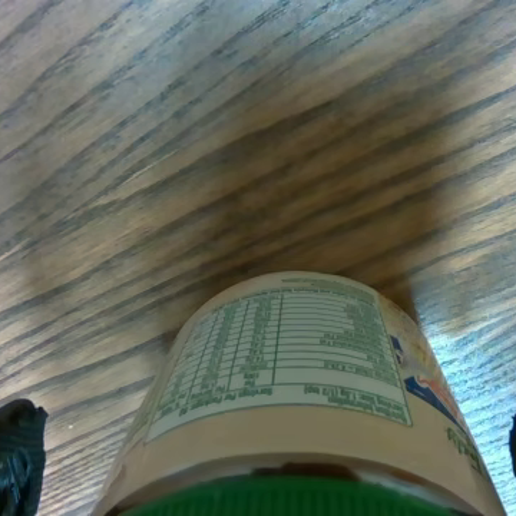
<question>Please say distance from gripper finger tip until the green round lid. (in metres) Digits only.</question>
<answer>0.04</answer>
